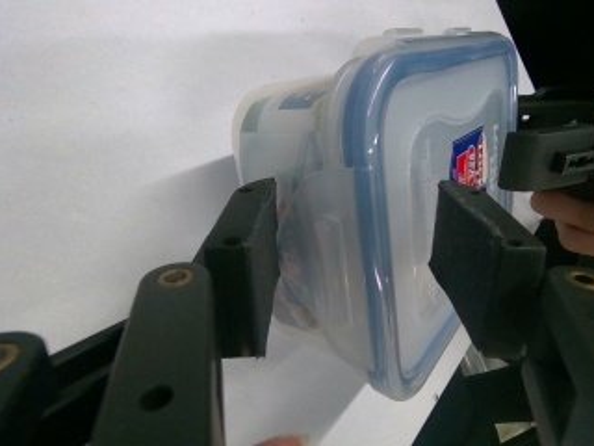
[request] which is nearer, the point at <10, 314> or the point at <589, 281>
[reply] point at <589, 281>
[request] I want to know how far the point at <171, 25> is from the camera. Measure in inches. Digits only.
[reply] 5.8
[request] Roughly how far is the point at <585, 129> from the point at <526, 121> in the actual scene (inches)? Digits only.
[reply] 2.2
